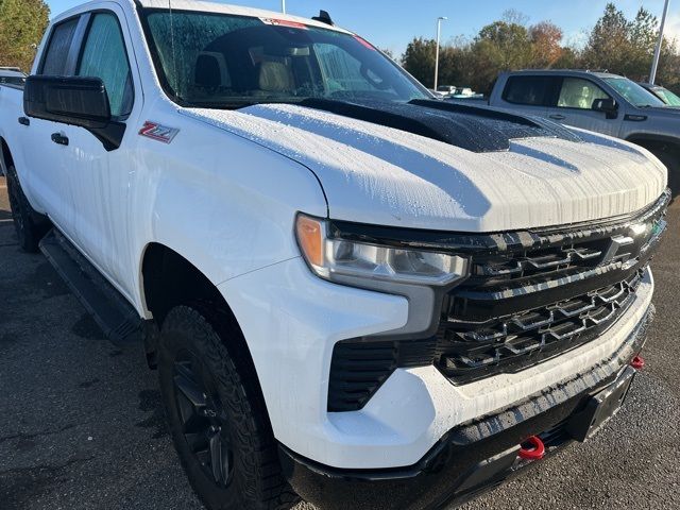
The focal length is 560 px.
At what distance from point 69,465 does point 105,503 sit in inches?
13.1

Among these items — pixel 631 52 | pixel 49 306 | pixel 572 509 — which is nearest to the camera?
pixel 572 509

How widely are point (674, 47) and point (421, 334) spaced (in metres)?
40.6

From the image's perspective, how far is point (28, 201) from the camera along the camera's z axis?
15.6 feet

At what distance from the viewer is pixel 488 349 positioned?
1547 millimetres

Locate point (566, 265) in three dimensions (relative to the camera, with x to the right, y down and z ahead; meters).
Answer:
(0.65, 0.03, 1.61)

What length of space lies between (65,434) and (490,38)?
54.8 metres

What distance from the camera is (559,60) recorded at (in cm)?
4400

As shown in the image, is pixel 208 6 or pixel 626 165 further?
pixel 208 6

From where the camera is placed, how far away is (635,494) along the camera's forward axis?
237cm

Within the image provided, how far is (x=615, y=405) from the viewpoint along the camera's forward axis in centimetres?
201

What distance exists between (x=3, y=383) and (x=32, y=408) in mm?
377

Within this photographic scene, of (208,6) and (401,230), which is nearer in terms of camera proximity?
(401,230)

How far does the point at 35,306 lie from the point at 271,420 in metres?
3.37

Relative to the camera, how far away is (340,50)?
10.8 ft

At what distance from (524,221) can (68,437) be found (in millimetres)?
2290

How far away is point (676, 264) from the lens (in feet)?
18.5

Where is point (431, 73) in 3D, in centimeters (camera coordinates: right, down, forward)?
(796, -1569, 4875)

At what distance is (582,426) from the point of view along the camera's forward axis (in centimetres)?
184

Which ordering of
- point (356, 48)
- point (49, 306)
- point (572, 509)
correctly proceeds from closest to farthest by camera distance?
point (572, 509)
point (356, 48)
point (49, 306)

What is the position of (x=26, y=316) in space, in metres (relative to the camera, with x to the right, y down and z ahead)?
(-2.24, 0.44, 4.02)

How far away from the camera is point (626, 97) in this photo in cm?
864

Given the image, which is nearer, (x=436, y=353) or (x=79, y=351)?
(x=436, y=353)
